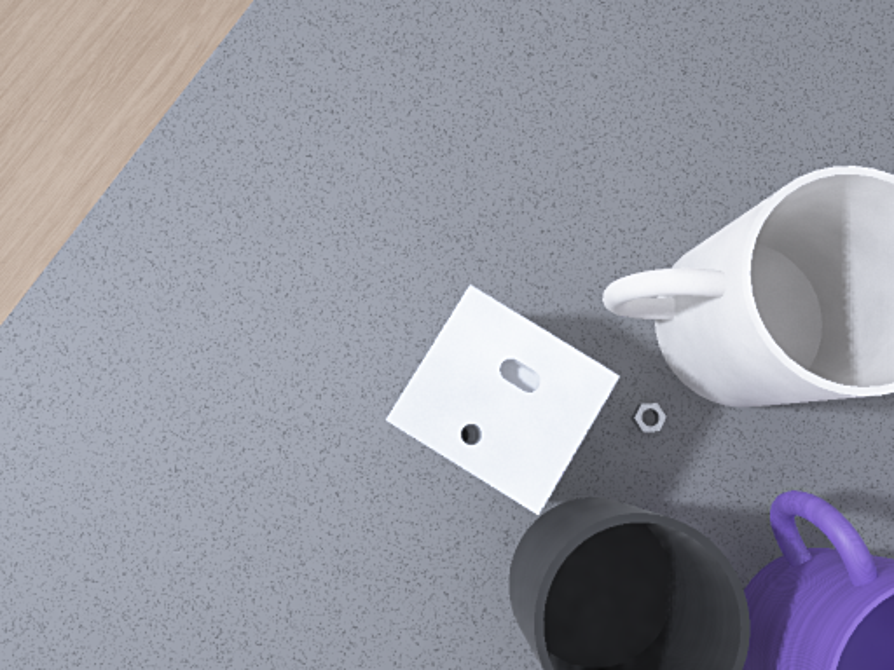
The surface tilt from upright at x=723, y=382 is 0°.
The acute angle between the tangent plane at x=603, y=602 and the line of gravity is 90°.
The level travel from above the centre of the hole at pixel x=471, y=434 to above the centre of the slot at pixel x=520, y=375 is 3 cm.
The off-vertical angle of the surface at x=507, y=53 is 90°.
